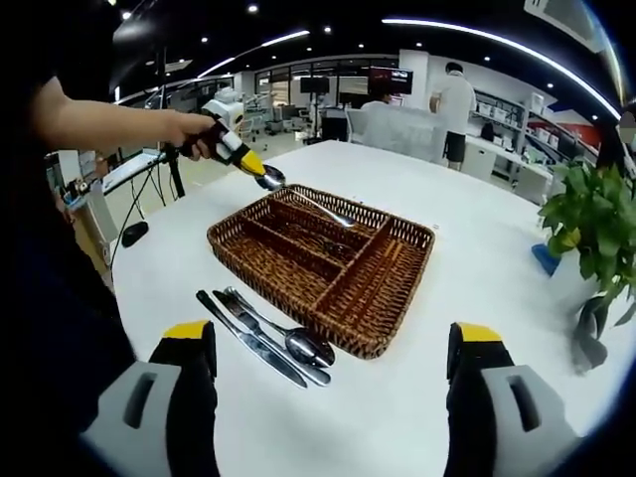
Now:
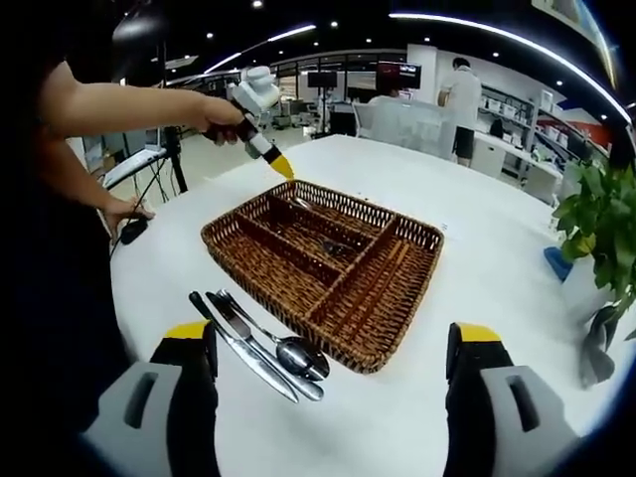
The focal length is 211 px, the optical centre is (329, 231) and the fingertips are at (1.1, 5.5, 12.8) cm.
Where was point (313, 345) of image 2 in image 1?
[318, 335]
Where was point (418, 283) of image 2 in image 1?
[412, 278]
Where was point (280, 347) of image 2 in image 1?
[288, 338]
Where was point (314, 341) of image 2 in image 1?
[320, 331]
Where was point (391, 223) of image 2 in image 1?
[385, 223]
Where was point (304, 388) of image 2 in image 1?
[312, 375]
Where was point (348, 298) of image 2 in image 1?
[349, 292]
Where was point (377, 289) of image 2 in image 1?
[374, 284]
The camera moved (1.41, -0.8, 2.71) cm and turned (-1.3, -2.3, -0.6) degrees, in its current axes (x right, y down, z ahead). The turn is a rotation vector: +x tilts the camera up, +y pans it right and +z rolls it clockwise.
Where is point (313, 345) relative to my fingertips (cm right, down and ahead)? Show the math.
Match in image 1: (318, 335)
Lens distortion: too large to triangulate
Depth by eye ≈ 22.6 cm
Right of the camera ≈ -2.0 cm
Down from the camera ≈ 13.7 cm
Offset = (right, down, depth) - fingertips = (-2.0, 13.7, 22.6) - (1.1, 5.5, 12.8) = (-3.1, 8.2, 9.8) cm
Between the fingers? no
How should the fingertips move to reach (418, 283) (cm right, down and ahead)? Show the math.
Match in image 1: (412, 278)
Lens distortion: small
Without the rotation = (412, 278) rotated by (1.3, 2.3, 0.6) degrees = (421, 275)
Shift in y = 275 - 283 = -8 px, too small to triangulate
Depth by eye ≈ 29.5 cm
Right of the camera ≈ 13.7 cm
Down from the camera ≈ 8.0 cm
Offset = (right, down, depth) - fingertips = (13.7, 8.0, 29.5) - (1.1, 5.5, 12.8) = (12.6, 2.5, 16.7) cm
Between the fingers? no
